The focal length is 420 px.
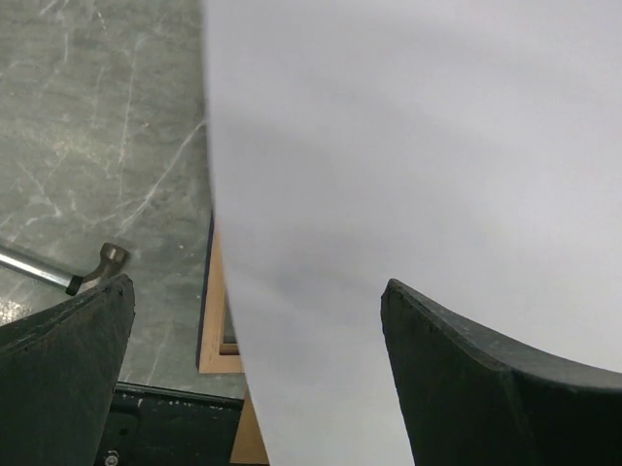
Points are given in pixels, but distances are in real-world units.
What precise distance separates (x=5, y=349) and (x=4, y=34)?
0.294m

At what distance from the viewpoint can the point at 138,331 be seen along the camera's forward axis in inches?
12.78

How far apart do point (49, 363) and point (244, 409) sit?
30.4cm

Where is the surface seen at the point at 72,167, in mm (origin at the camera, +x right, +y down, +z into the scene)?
(-177, -49, 295)

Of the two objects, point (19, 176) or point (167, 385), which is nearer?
point (19, 176)

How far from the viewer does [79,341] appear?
3.97 inches

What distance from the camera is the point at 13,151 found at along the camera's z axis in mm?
278

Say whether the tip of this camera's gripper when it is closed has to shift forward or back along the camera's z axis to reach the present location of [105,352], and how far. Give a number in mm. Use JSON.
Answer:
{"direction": "back", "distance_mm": 31}

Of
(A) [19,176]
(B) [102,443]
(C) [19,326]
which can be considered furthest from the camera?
(B) [102,443]

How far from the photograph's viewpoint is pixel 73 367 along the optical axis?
0.098 meters

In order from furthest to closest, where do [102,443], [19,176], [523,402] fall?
[102,443] → [19,176] → [523,402]

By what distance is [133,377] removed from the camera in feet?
1.070

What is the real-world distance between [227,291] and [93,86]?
18.4 cm

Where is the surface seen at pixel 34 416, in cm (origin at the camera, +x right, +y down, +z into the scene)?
(-5.8, 3.9, 8.2)

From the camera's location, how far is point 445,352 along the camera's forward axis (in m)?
0.096

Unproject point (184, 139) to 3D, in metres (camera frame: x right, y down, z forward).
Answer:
(-0.101, -0.075, 0.326)

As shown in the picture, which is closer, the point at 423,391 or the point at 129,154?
the point at 423,391

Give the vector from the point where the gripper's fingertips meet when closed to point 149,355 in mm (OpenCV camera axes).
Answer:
(-113, 82, 182)

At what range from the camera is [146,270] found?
32.3cm

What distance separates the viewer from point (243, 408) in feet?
1.194

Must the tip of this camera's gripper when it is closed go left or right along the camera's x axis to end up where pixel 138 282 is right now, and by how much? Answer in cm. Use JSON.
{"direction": "left", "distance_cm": 11.8}

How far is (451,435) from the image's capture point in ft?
0.305

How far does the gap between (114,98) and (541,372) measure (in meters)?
0.320

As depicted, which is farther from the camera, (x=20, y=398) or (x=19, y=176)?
(x=19, y=176)

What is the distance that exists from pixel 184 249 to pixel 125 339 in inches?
8.15

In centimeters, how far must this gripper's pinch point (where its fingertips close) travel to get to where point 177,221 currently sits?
20.4

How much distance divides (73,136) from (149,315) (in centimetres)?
14.8
